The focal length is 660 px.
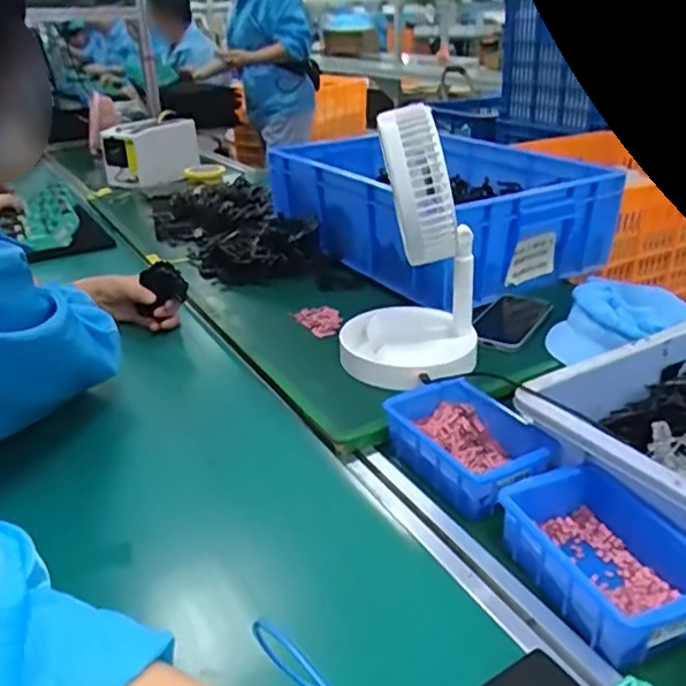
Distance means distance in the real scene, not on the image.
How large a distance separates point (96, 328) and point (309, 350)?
257mm

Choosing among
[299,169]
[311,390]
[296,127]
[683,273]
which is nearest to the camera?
[311,390]

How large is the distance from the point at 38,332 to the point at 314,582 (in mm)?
736

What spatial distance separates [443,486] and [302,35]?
172.0 cm

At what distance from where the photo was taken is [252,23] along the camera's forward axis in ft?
6.383

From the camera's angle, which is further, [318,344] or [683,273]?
[683,273]

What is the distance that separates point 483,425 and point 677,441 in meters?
0.168

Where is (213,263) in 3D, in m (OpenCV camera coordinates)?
(-0.206, -0.127, 1.056)

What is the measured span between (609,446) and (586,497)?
0.065 m

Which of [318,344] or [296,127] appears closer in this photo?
[318,344]

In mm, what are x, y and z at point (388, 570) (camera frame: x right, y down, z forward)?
(76, 379, 1106)

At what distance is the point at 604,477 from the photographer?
540 mm

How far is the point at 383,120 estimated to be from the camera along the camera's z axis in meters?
0.613

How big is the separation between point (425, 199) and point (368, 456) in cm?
24.7

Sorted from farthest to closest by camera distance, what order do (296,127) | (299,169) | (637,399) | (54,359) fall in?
(296,127), (299,169), (637,399), (54,359)

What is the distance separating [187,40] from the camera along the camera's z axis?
2120mm

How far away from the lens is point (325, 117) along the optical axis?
2.369 metres

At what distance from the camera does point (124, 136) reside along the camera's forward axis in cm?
139.6

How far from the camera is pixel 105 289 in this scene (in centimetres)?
89.2

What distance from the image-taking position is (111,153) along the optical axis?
4.619ft

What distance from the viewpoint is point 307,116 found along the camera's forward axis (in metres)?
2.255

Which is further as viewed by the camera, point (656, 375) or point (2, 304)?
point (656, 375)

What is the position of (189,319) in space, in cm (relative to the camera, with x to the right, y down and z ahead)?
(-20.5, -3.1, 88.3)
